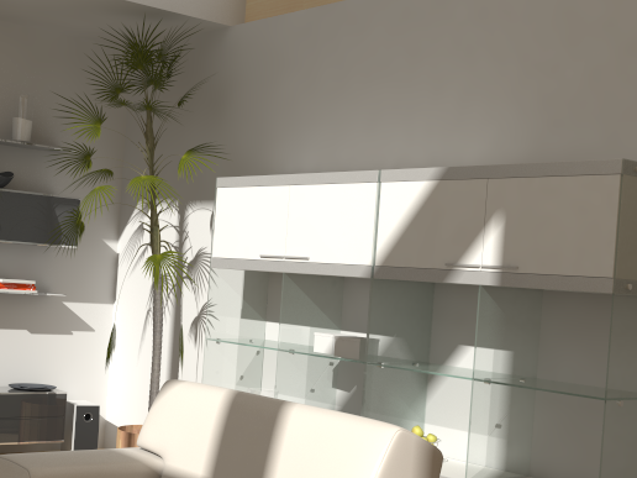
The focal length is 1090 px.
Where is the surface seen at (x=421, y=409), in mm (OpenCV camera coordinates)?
(472, 784, 5039)

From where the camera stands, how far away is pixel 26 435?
21.2ft

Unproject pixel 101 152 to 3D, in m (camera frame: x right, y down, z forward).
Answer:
(-1.42, -0.57, 7.12)

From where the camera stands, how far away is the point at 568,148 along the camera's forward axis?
4596 mm

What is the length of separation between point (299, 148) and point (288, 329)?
1.09 m

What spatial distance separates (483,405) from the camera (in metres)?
4.39

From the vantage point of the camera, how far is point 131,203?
7119mm

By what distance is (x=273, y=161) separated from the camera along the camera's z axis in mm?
6042

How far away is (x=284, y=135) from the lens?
19.6 feet

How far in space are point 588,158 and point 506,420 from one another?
111 centimetres

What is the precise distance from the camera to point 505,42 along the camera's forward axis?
489 cm

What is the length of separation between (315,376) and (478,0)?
1937 millimetres

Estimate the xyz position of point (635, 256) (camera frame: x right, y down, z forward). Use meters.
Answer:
(1.13, 0.06, 3.99)

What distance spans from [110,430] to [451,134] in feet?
10.9

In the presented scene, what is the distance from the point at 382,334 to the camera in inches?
191

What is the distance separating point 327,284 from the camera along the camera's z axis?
17.9 ft

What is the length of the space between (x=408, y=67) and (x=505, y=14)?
1.96 ft

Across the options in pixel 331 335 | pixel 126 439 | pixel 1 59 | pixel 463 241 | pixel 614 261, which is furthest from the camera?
pixel 1 59

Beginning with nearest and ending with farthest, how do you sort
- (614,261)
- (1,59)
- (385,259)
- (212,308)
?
(614,261)
(385,259)
(212,308)
(1,59)

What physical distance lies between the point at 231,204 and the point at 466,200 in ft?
5.15

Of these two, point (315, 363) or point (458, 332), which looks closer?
point (458, 332)

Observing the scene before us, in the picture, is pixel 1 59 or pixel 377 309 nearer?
pixel 377 309

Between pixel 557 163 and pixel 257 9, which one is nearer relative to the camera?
pixel 557 163
